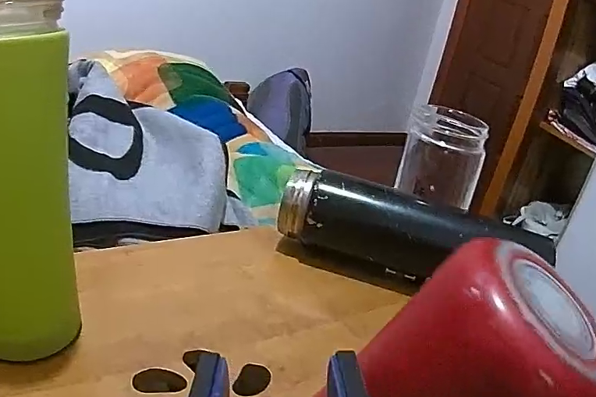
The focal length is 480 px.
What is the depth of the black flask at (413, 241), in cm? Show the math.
True size ~ 5.7 cm
Edge pixels: (403, 276), (426, 202)
Apparent size = sqrt((426 - 403)**2 + (276 - 202)**2) = 77 px
Distance = focal length * true size / apparent size = 480 * 5.7 / 77 = 35.5 cm
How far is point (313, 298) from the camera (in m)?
0.321
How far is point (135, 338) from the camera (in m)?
0.256
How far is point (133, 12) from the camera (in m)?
1.528
